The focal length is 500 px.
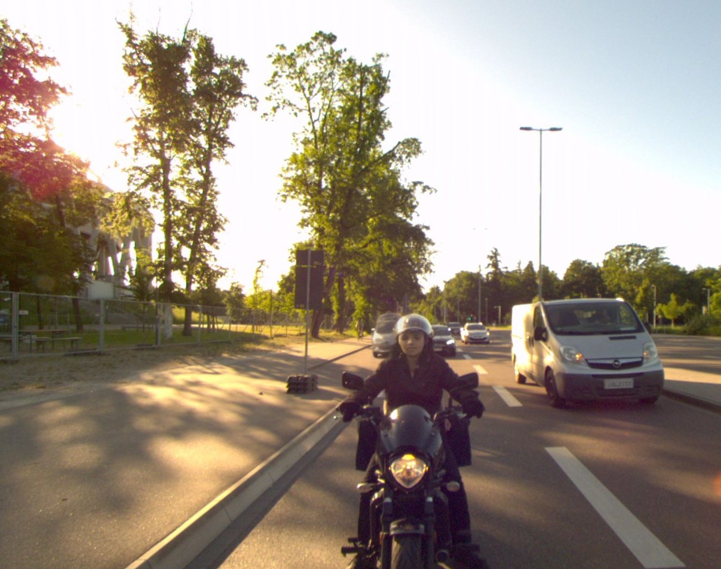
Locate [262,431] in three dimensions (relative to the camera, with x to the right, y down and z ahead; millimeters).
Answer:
(-1317, 2114, 7315)

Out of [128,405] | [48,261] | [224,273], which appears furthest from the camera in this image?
[224,273]

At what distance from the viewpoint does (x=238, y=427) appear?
7.62m

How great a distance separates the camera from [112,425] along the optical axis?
7946 mm

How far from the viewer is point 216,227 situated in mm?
31289

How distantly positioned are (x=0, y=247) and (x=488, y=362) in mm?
28895

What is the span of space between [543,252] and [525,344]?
17996 mm

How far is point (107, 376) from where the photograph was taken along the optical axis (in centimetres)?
1382

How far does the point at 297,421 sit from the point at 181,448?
196 centimetres

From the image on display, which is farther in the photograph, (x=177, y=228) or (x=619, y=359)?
(x=177, y=228)

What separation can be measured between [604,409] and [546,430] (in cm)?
209

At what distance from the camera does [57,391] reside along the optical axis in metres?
11.3

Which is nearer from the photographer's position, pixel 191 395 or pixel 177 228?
pixel 191 395

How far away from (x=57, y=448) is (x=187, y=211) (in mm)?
25306

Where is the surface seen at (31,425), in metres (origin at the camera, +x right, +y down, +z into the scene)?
(-4.64, 2.08, 8.00)

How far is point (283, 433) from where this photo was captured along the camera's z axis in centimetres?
714

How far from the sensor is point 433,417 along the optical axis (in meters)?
3.10

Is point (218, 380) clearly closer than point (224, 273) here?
Yes

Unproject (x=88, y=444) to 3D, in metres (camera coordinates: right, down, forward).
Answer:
(-3.31, 2.04, 6.77)

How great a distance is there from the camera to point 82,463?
5.87 meters

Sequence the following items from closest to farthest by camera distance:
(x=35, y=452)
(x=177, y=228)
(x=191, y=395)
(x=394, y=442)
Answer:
(x=394, y=442) < (x=35, y=452) < (x=191, y=395) < (x=177, y=228)

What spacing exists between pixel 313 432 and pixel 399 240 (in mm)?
43997

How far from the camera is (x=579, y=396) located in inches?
296
